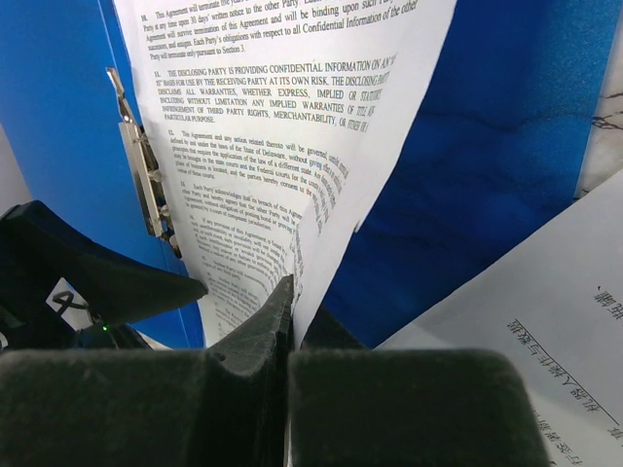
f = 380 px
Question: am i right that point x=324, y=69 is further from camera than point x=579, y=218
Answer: yes

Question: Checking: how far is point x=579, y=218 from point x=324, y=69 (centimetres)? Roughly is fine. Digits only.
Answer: 9

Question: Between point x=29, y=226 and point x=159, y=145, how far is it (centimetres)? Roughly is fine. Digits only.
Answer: 9

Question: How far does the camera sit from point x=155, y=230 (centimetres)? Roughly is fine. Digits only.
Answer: 24

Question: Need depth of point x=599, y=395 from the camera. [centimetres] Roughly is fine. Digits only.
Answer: 11

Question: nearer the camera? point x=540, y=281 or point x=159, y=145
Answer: point x=540, y=281

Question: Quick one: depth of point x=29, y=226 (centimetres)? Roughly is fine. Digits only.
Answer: 22

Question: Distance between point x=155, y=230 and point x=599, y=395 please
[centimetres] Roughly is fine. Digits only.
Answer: 23

